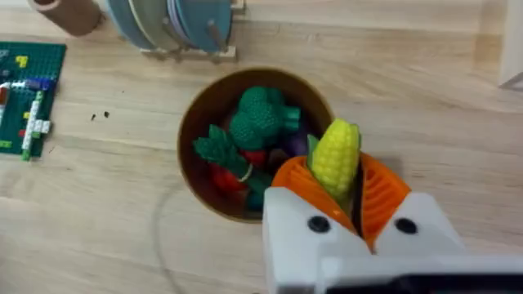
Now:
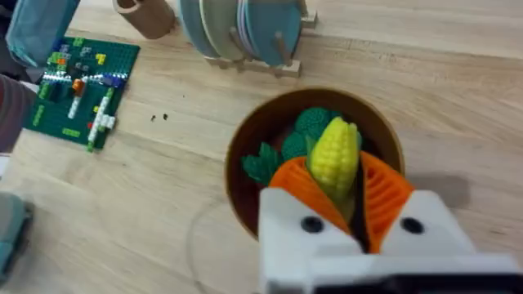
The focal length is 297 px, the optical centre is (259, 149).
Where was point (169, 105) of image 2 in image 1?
[109, 102]
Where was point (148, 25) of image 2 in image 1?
[72, 22]
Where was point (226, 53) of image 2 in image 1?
[162, 44]
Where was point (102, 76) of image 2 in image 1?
[27, 79]
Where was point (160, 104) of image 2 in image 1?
[99, 103]
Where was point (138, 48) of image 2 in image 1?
[64, 47]
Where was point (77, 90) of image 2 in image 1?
[0, 97]
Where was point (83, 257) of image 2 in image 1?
[39, 271]
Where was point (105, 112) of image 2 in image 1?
[37, 117]
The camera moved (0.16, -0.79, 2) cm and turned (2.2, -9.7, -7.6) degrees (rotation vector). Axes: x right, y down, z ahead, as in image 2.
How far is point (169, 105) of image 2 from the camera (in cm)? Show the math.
Match in image 1: (109, 102)
Lens distortion: small
With the camera's turn undone = (109, 102) rotated by (-2.2, 9.7, 7.6) degrees = (174, 101)
Parallax in x = 174 - 169 = 5 px, too small to triangulate
Depth by eye ~ 40.4 cm
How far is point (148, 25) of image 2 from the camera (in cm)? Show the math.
Match in image 1: (72, 22)
Lens distortion: small
With the camera's turn undone = (72, 22) rotated by (-2.2, 9.7, 7.6) degrees = (154, 27)
Parallax in x = 154 - 148 = 6 px, too small to triangulate
Depth by eye ~ 41.5 cm
